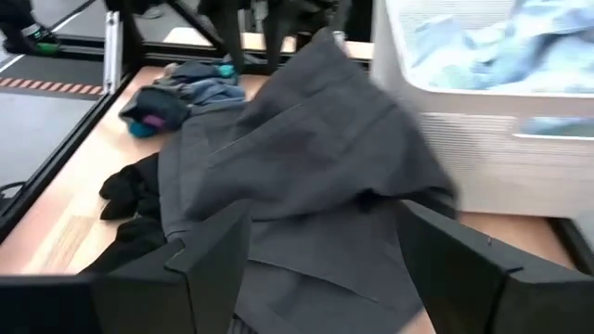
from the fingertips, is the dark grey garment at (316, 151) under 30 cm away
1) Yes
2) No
1) Yes
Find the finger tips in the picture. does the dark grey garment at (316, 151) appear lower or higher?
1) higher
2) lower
1) higher
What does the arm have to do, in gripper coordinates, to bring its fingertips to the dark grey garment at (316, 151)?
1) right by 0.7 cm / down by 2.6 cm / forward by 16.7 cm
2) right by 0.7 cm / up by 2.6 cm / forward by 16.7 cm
1) right by 0.7 cm / down by 2.6 cm / forward by 16.7 cm
